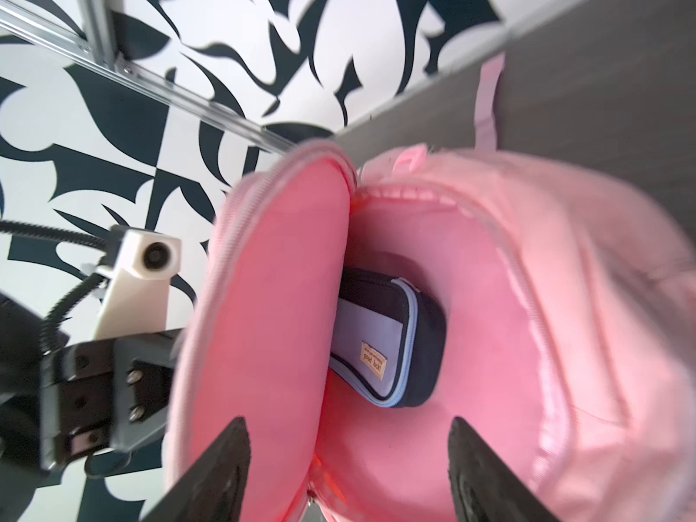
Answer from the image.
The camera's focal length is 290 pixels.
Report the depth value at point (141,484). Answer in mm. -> 621mm.
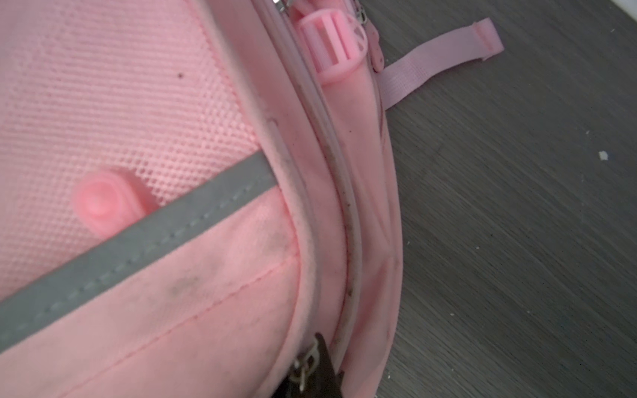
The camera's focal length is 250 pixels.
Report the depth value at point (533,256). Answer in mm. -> 188mm.
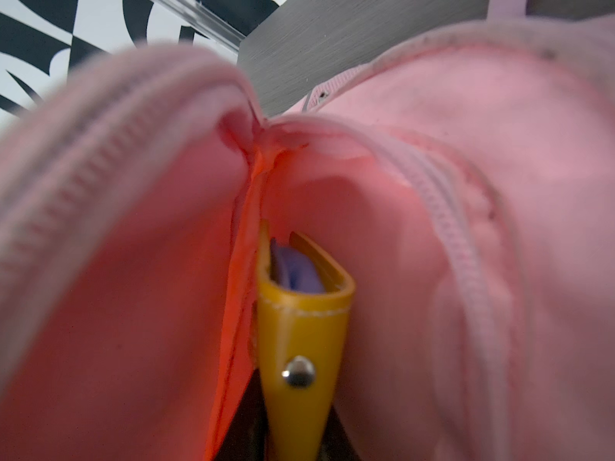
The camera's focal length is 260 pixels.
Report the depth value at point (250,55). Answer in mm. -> 546mm.
